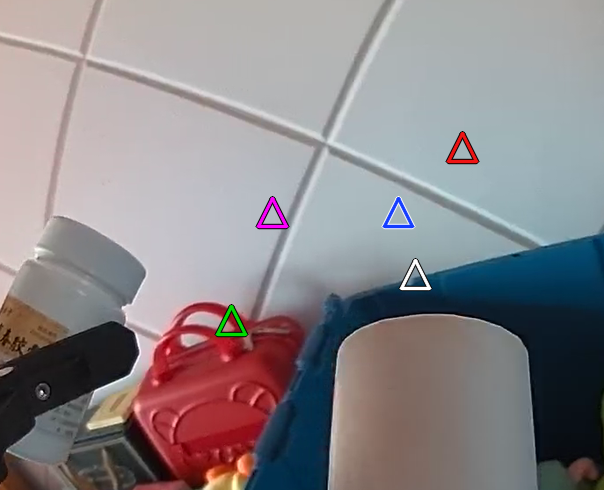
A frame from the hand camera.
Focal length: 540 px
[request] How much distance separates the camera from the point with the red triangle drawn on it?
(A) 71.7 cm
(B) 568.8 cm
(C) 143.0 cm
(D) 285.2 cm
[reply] A
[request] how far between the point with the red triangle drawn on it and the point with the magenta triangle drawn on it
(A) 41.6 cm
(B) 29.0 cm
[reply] B
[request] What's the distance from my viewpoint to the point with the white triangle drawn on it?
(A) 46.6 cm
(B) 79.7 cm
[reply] B
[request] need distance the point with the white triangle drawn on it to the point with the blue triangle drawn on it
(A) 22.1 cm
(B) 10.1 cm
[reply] B
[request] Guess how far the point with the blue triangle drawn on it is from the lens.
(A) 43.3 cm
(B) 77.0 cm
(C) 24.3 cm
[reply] B
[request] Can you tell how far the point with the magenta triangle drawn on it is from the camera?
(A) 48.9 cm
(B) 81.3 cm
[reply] B
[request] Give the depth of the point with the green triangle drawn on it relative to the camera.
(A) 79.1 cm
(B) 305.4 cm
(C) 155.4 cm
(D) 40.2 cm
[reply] A
